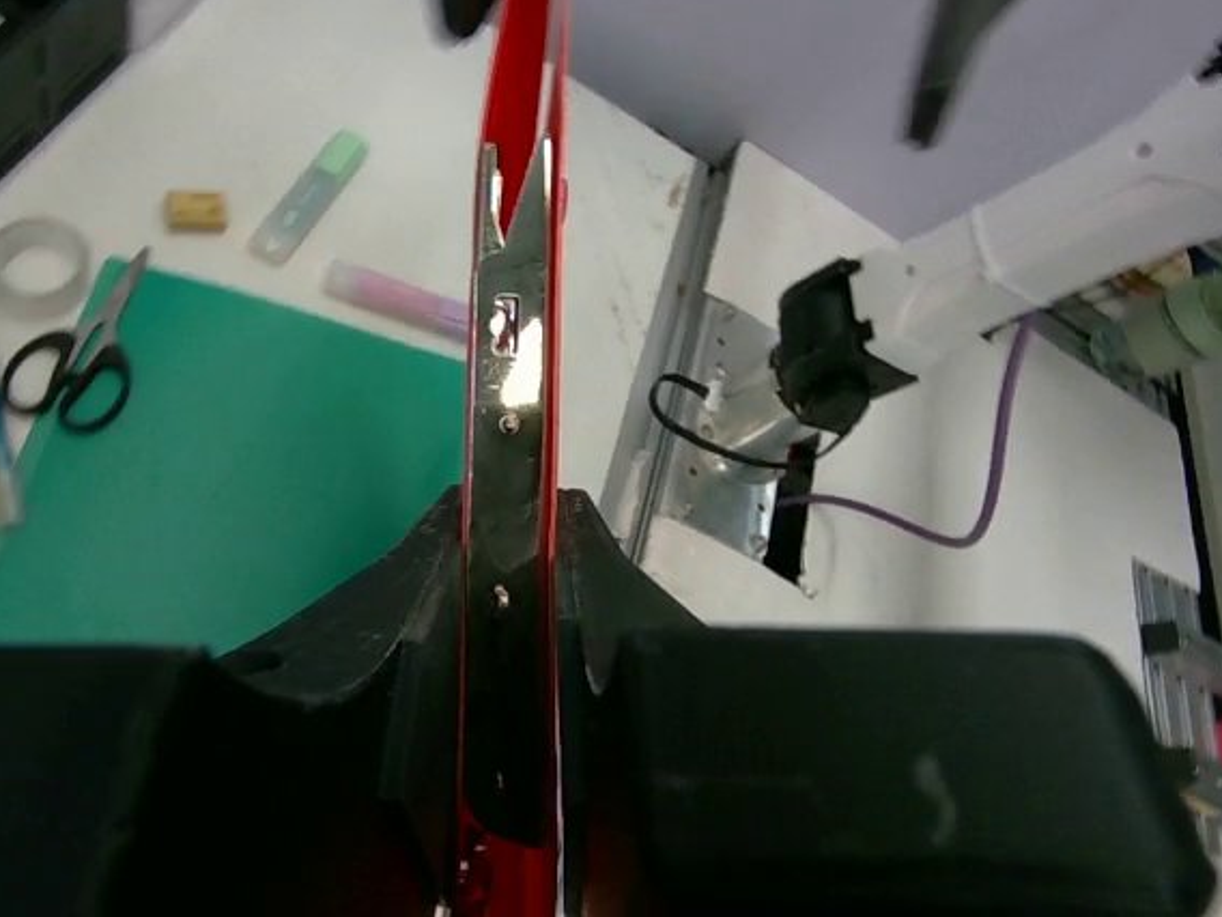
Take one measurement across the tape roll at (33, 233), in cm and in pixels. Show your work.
True size ≈ 5.6 cm
Opposite edges: (36, 218), (36, 319)
Size in pixels = 319 - 218 = 101 px
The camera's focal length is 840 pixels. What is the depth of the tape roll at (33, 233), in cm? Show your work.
Distance = focal length * true size / size in pixels = 840 * 5.6 / 101 = 46.6 cm
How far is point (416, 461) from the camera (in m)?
0.498
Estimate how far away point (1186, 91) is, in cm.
36.9
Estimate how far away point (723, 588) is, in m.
0.566
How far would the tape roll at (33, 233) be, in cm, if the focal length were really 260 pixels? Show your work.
Distance = focal length * true size / size in pixels = 260 * 5.6 / 101 = 14.4 cm
